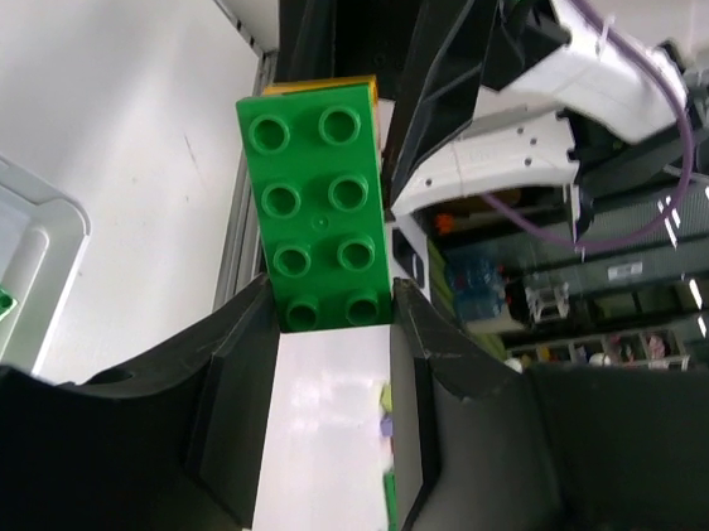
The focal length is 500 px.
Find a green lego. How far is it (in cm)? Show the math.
Location: (319, 216)
Edges: (305, 86), (323, 329)
Span in pixels = sqrt((323 - 305)**2 + (329 - 86)**2) = 244 px
Physical span ~ 6.3 cm
Depth = focal length * physical span / span in pixels = 500 * 6.3 / 244 = 12.9 cm
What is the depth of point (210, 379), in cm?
7.9
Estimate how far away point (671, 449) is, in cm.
3.0
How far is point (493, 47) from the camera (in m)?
0.281
